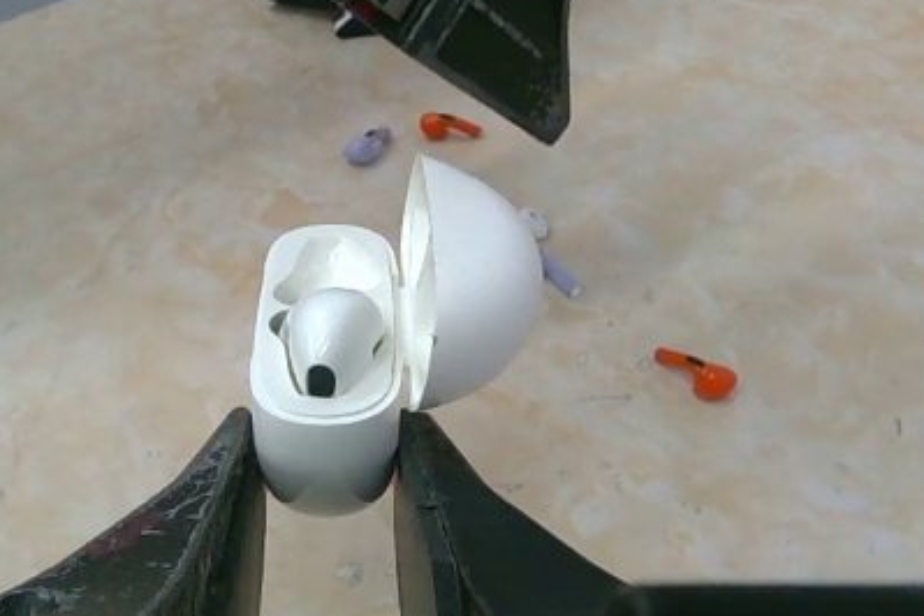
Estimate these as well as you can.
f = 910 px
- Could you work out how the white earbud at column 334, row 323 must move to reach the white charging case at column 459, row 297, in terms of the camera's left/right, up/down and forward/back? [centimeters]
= right by 1.6, then up by 0.3, then back by 0.7
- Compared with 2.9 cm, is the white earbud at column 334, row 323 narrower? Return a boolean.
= true
